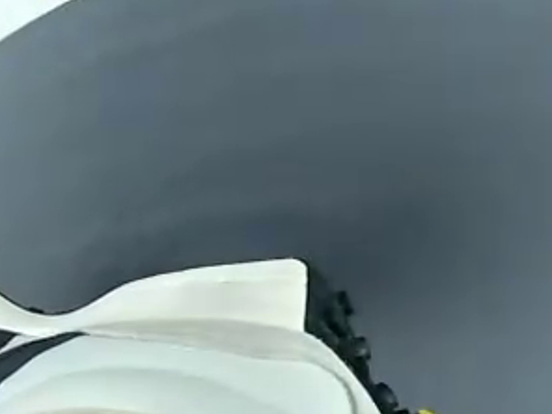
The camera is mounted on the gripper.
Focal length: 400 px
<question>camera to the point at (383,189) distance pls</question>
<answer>about 35.6 centimetres</answer>
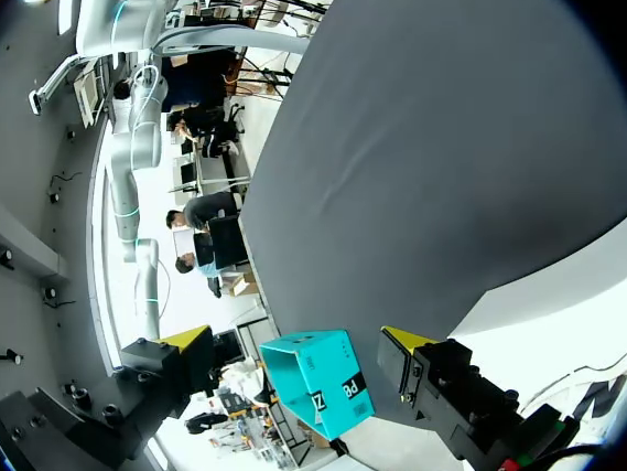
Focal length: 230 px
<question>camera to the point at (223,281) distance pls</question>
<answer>about 292.6 centimetres</answer>
